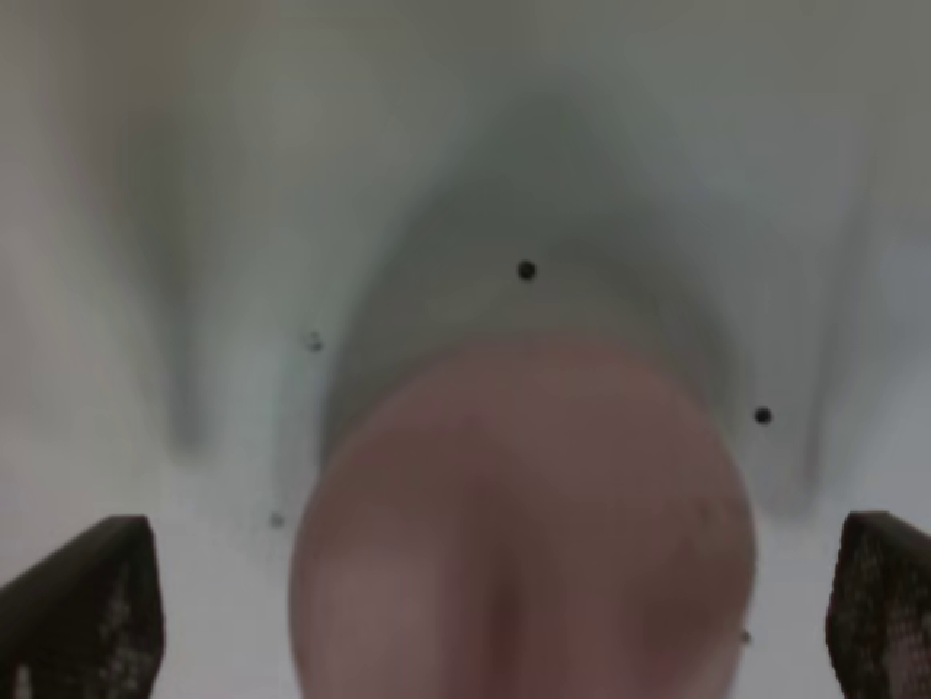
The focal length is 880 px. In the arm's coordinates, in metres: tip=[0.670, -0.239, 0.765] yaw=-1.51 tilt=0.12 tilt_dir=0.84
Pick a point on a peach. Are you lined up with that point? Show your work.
Peach: at (525, 526)
Spot straight below the gripper: (486, 571)
Gap right in the image ≈ 0.005 m
Gap up in the image ≈ 0.009 m
Image right, in the arm's axes = (cos(yaw), sin(yaw)) = (cos(-1.51), sin(-1.51)) = (0.061, -0.998)
Image up, in the arm's axes = (-sin(yaw), cos(yaw)) = (0.998, 0.061)
Move = gap right × image right + gap up × image up = 0.005 × (0.061, -0.998) + 0.009 × (0.998, 0.061) = (0.009, -0.004) m
Target = tip + move = (0.670, -0.239) + (0.009, -0.004) = (0.679, -0.243) m
Distance to move = √(0.009² + (-0.004)²) = 0.010 m
Lined up (within 0.02 m)? 0.010 < 0.02, so yes
